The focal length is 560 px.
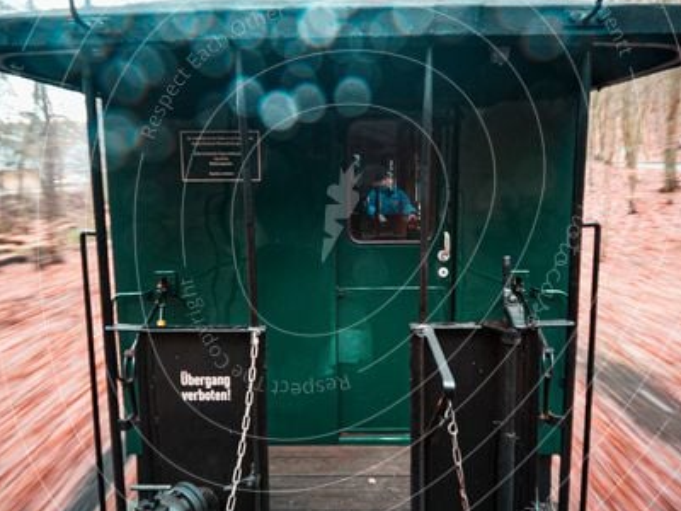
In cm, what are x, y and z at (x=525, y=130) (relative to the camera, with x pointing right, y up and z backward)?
(120, 81, -361)

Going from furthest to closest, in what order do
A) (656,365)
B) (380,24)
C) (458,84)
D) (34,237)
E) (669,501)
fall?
(34,237) > (656,365) > (669,501) > (458,84) > (380,24)

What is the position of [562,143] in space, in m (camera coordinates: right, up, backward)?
(1.42, 0.72, -3.56)

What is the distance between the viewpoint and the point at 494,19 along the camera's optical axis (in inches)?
95.3

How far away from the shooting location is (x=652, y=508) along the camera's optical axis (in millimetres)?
5094

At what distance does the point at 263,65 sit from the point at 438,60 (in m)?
1.08

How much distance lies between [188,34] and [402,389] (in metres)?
2.85

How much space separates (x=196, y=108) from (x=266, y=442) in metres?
2.11

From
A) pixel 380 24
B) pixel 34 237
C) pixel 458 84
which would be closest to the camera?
pixel 380 24

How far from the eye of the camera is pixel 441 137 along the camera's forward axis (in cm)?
377

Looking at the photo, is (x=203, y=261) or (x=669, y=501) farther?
(x=669, y=501)

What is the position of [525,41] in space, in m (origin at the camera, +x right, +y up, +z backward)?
(0.84, 0.97, -2.53)

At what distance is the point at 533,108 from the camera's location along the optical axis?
3.56 m

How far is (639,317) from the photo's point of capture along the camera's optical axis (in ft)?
42.8

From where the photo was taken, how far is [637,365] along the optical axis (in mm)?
9468

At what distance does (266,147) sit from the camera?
377 cm

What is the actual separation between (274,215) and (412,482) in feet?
6.61

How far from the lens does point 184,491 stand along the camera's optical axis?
2739mm

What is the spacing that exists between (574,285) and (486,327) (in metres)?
0.78

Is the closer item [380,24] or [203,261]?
[380,24]

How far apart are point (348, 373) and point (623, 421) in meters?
4.94

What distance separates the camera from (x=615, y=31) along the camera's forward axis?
2.45 metres

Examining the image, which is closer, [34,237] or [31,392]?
[31,392]
